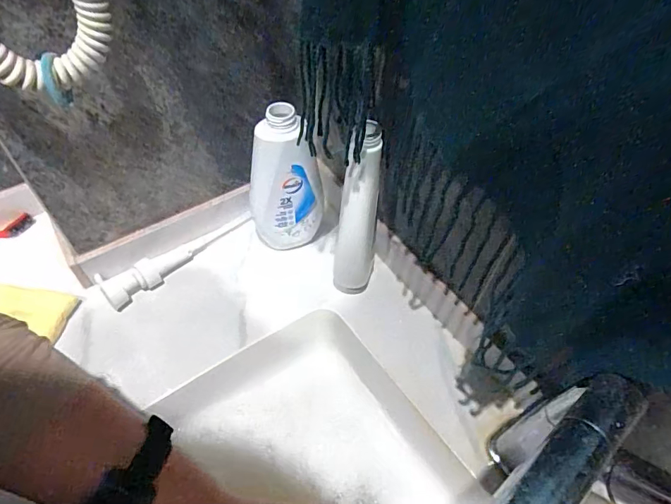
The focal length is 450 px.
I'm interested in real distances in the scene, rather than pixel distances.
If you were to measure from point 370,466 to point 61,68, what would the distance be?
47.3cm

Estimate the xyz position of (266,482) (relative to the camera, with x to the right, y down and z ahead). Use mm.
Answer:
(-76, 253, 490)

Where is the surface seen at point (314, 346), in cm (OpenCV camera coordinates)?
(-2.6, 11.5, 54.0)

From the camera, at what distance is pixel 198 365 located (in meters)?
0.508

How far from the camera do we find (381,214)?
1.813 ft

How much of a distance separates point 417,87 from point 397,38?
0.232 feet

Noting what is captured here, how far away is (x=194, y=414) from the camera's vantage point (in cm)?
51.3

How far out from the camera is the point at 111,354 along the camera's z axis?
509mm

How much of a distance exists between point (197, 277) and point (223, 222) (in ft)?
0.272

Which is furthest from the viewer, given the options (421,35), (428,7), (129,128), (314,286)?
(314,286)

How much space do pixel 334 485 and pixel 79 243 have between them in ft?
1.293

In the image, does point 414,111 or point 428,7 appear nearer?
point 428,7

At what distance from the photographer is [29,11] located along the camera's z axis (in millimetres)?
345

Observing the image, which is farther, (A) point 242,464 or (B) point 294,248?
(B) point 294,248

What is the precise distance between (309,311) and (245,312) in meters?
0.078

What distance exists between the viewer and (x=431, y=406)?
19.37 inches

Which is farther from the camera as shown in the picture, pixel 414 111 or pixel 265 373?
pixel 265 373

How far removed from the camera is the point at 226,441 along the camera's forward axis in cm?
50.6

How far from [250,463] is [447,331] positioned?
272 mm

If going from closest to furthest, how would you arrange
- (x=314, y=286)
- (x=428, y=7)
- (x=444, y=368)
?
(x=428, y=7)
(x=444, y=368)
(x=314, y=286)

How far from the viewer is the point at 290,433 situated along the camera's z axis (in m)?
0.513

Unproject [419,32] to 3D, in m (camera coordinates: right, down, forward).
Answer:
(0.053, -0.140, 0.284)

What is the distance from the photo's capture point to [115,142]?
458mm
